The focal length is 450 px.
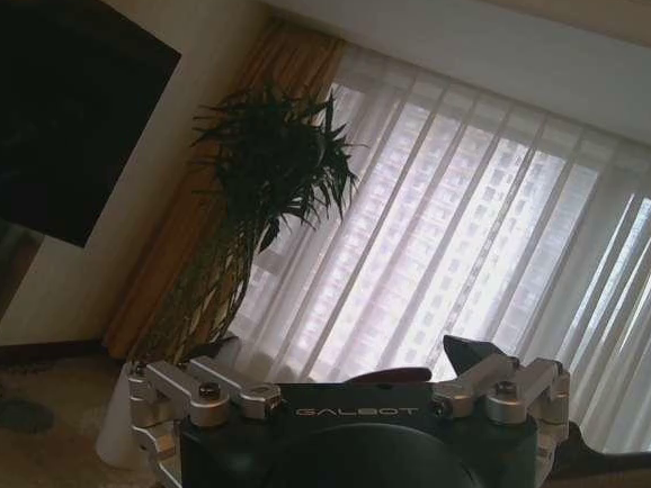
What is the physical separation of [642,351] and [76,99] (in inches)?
108.14

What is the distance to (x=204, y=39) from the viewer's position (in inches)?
89.69

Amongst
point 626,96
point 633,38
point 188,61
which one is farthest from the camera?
point 188,61

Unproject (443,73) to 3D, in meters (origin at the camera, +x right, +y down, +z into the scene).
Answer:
(0.628, -0.911, 2.363)

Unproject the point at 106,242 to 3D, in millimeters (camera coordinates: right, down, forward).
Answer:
(-1162, -9, 2331)

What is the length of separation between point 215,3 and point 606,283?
7.966 ft

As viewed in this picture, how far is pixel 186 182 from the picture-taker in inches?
102.43

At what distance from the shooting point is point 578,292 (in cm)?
223.8

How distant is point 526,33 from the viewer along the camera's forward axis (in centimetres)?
172.3

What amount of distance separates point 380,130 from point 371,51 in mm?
500

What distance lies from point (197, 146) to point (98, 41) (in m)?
0.95

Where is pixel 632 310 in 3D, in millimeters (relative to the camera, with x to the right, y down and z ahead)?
(1508, 330, 2182)

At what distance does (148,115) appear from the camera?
186.2 cm

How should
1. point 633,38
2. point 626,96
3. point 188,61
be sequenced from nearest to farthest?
point 633,38 < point 626,96 < point 188,61

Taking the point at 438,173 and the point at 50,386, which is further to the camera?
the point at 438,173

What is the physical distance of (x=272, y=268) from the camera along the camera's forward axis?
2619mm

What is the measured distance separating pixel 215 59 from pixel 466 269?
70.07 inches

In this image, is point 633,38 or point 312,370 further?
point 312,370

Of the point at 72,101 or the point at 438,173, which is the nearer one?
the point at 72,101

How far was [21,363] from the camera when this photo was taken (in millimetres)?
2131

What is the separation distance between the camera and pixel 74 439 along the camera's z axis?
179.2 centimetres

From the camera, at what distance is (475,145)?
96.43 inches

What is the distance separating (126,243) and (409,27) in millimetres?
1863
